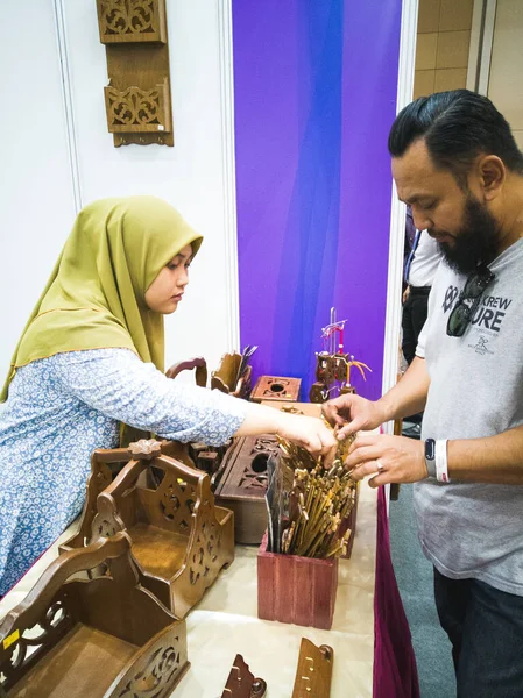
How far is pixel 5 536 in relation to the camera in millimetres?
1167

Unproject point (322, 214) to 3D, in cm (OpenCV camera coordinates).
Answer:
(25, -56, 216)

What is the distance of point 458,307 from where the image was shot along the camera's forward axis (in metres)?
1.02

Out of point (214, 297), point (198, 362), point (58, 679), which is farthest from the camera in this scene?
point (214, 297)

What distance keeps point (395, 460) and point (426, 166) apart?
55cm

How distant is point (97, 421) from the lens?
4.02 ft

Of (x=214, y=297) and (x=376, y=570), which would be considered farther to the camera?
(x=214, y=297)

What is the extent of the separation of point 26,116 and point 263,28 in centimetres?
110

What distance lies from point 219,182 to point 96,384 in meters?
1.37

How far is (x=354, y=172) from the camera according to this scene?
211cm

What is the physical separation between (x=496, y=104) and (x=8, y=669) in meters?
4.48

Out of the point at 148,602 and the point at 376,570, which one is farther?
the point at 376,570

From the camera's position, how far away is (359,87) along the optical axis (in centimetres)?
200

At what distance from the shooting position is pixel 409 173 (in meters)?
0.98

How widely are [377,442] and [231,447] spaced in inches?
21.8

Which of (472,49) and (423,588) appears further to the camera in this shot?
(472,49)

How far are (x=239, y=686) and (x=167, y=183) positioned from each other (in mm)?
1957

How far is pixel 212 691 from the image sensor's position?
0.85 metres

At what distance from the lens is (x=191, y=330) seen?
2449 mm

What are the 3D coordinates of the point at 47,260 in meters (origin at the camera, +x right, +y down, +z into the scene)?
(-1.01, -0.42, 2.47)

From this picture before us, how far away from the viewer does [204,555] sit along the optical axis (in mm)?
1047

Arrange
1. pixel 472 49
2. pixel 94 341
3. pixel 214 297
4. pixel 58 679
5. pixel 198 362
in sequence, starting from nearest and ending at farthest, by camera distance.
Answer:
pixel 58 679 → pixel 94 341 → pixel 198 362 → pixel 214 297 → pixel 472 49

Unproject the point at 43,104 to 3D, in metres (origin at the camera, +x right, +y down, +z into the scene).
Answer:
(-0.94, -1.06, 2.27)
